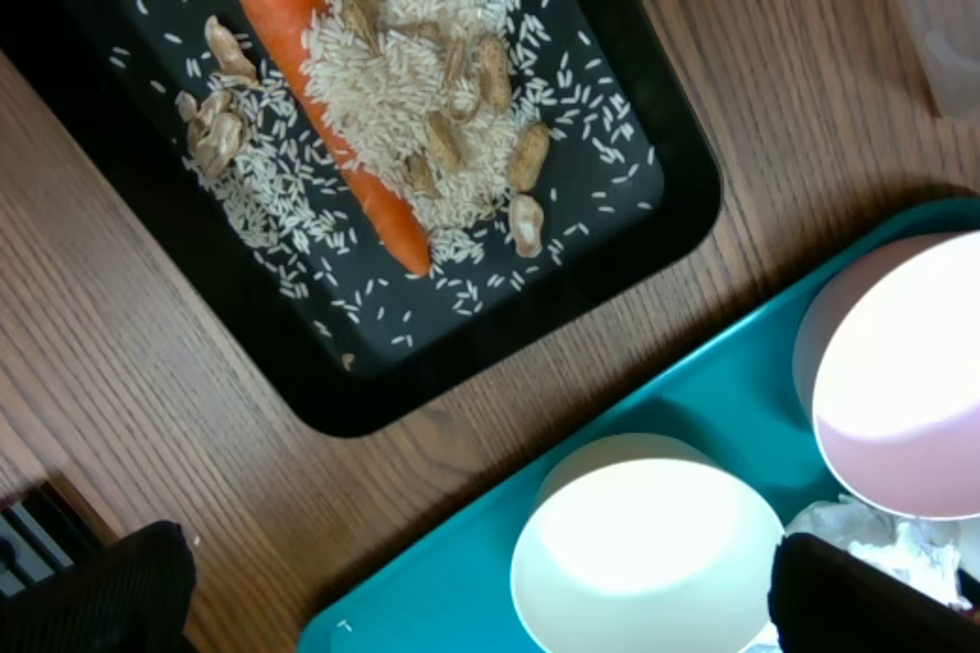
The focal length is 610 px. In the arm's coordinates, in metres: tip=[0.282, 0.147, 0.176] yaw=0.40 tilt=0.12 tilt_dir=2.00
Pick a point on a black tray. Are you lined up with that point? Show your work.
Black tray: pixel (57, 36)
Going straight down, the gripper lands at: (483, 279)
Error right in the image ≈ -0.162 m
Error up in the image ≈ 0.095 m
Image right, in the arm's axes = (cos(yaw), sin(yaw)) = (cos(0.40), sin(0.40)) = (0.921, 0.389)
Image up, in the arm's axes = (-sin(yaw), cos(yaw)) = (-0.389, 0.921)
Move = error right × image right + error up × image up = -0.162 × (0.921, 0.389) + 0.095 × (-0.389, 0.921) = (-0.186, 0.024) m
Target = tip + move = (0.282, 0.147) + (-0.186, 0.024) = (0.096, 0.171) m
Length of the move = √((-0.186)² + 0.024²) = 0.188 m
Lined up (within 0.02 m)? 0.188 ≥ 0.02, so no
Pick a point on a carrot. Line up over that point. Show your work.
Carrot: pixel (388, 213)
Going straight down, the gripper lands at: (483, 279)
Error right in the image ≈ -0.037 m
Error up in the image ≈ 0.031 m
Image right, in the arm's axes = (cos(yaw), sin(yaw)) = (cos(0.40), sin(0.40)) = (0.921, 0.389)
Image up, in the arm's axes = (-sin(yaw), cos(yaw)) = (-0.389, 0.921)
Move = error right × image right + error up × image up = -0.037 × (0.921, 0.389) + 0.031 × (-0.389, 0.921) = (-0.046, 0.014) m
Target = tip + move = (0.282, 0.147) + (-0.046, 0.014) = (0.236, 0.161) m
Length of the move = √((-0.046)² + 0.014²) = 0.048 m
Already lined up (within 0.02 m)? 0.048 ≥ 0.02, so no
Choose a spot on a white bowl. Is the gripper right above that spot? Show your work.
White bowl: pixel (642, 563)
Going straight down, the gripper lands at: (483, 279)
Error right in the image ≈ 0.081 m
Error up in the image ≈ -0.144 m
Image right, in the arm's axes = (cos(yaw), sin(yaw)) = (cos(0.40), sin(0.40)) = (0.921, 0.389)
Image up, in the arm's axes = (-sin(yaw), cos(yaw)) = (-0.389, 0.921)
Move = error right × image right + error up × image up = 0.081 × (0.921, 0.389) + (-0.144) × (-0.389, 0.921) = (0.131, -0.101) m
Target = tip + move = (0.282, 0.147) + (0.131, -0.101) = (0.413, 0.046) m
Length of the move = √(0.131² + (-0.101)²) = 0.165 m
Lined up (within 0.02 m)? 0.165 ≥ 0.02, so no
